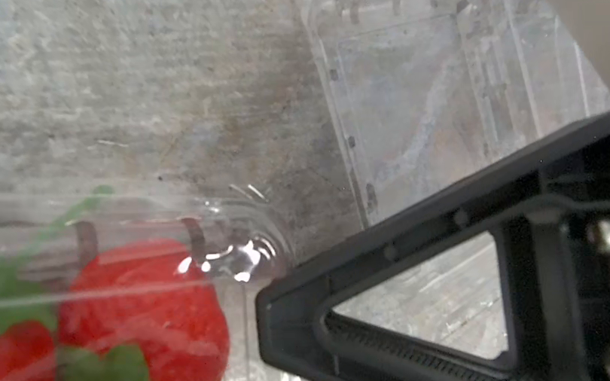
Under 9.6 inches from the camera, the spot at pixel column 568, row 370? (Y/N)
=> Y
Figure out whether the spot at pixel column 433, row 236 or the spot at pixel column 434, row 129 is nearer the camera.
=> the spot at pixel column 433, row 236
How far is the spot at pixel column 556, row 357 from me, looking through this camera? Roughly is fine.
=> 4 inches
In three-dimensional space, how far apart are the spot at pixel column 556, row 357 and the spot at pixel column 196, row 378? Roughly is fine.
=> 3 inches
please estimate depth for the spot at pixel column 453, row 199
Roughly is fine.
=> 4 inches
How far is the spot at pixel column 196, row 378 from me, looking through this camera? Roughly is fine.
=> 5 inches
